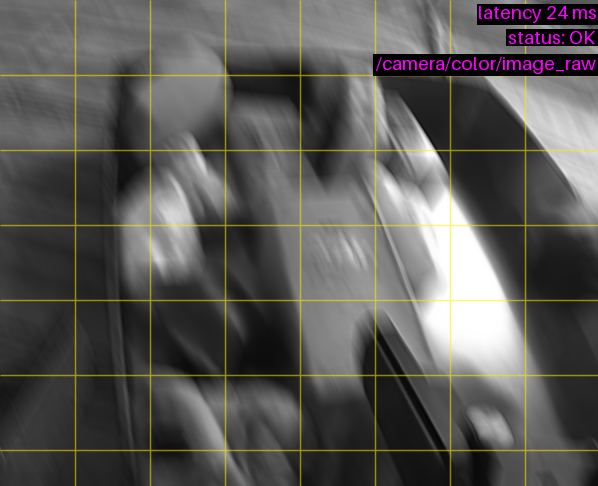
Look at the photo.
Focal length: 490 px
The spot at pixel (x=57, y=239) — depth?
Approximately 244mm.

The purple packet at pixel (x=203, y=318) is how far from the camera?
Approximately 191mm.

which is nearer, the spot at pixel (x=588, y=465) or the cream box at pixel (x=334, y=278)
The spot at pixel (x=588, y=465).

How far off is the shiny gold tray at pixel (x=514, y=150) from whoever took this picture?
Approximately 331mm.

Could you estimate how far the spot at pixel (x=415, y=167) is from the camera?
Approximately 286mm.

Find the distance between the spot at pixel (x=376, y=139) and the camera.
Approximately 257mm.

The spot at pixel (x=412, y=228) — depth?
Approximately 241mm.

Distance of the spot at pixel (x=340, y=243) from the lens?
Approximately 211mm.

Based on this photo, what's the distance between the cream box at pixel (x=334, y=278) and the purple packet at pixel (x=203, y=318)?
Approximately 55mm.

